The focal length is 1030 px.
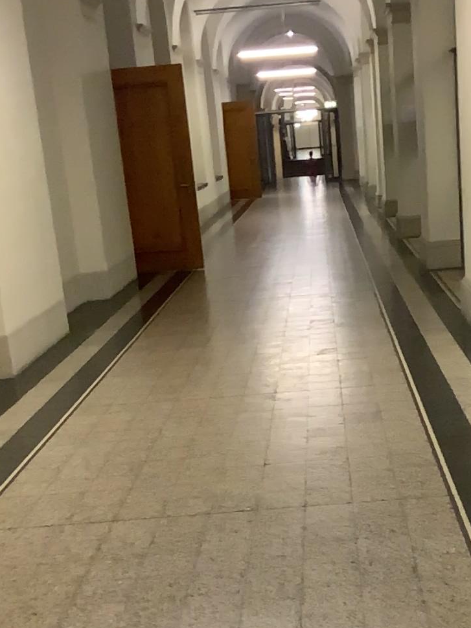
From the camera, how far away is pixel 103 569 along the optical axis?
3.78 m

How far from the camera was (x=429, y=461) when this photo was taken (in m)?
4.65

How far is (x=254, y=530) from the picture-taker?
13.2ft

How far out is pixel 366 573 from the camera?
3.52 meters
